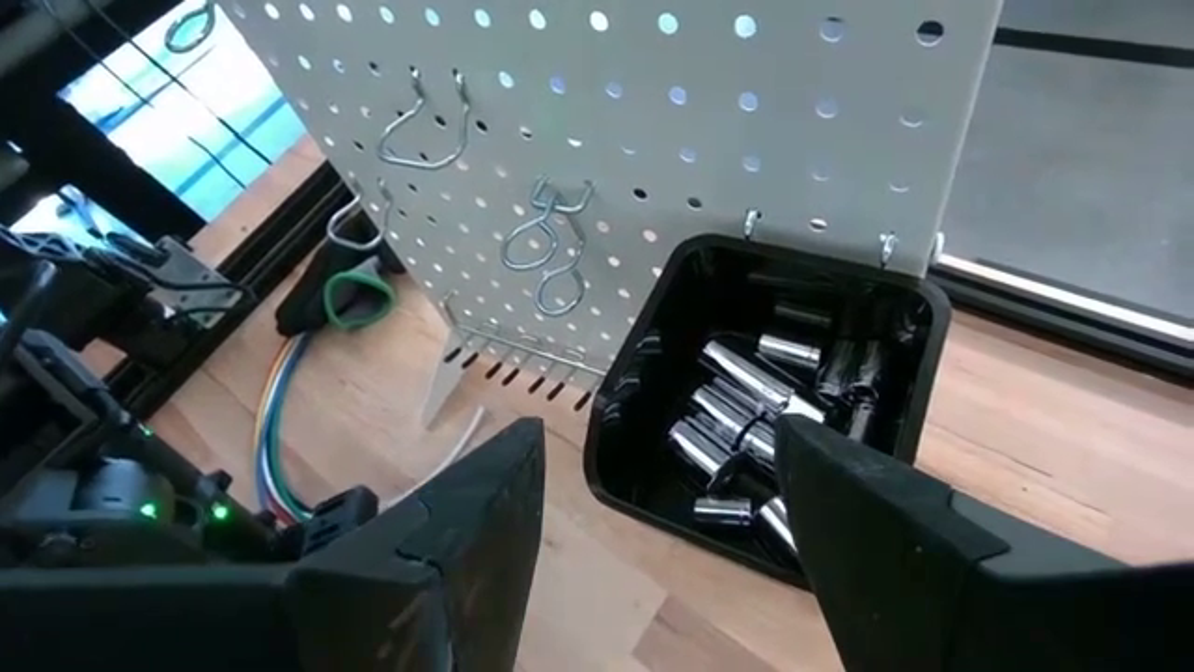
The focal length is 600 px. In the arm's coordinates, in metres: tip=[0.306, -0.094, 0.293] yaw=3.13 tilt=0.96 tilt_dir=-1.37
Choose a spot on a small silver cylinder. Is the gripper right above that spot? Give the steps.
Small silver cylinder: at (719, 512)
Spot straight below the gripper: (733, 563)
Error right in the image ≈ -0.005 m
Error up in the image ≈ 0.023 m
Image right, in the arm's axes = (cos(yaw), sin(yaw)) = (cos(3.13), sin(3.13)) = (-1.000, 0.012)
Image up, in the arm's axes = (-sin(yaw), cos(yaw)) = (-0.012, -1.000)
Move = error right × image right + error up × image up = -0.005 × (-1.000, 0.012) + 0.023 × (-0.012, -1.000) = (0.005, -0.023) m
Target = tip + move = (0.306, -0.094) + (0.005, -0.023) = (0.311, -0.117) m
Distance to move = √(0.005² + (-0.023)²) = 0.024 m
Lined up (within 0.02 m)? 0.024 ≥ 0.02, so no
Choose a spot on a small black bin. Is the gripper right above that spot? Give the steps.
Small black bin: at (732, 277)
Spot straight below the gripper: (733, 563)
Error right in the image ≈ 0.012 m
Error up in the image ≈ 0.115 m
Image right, in the arm's axes = (cos(yaw), sin(yaw)) = (cos(3.13), sin(3.13)) = (-1.000, 0.012)
Image up, in the arm's axes = (-sin(yaw), cos(yaw)) = (-0.012, -1.000)
Move = error right × image right + error up × image up = 0.012 × (-1.000, 0.012) + 0.115 × (-0.012, -1.000) = (-0.013, -0.115) m
Target = tip + move = (0.306, -0.094) + (-0.013, -0.115) = (0.293, -0.209) m
Distance to move = √((-0.013)² + (-0.115)²) = 0.116 m
Lined up (within 0.02 m)? 0.116 ≥ 0.02, so no
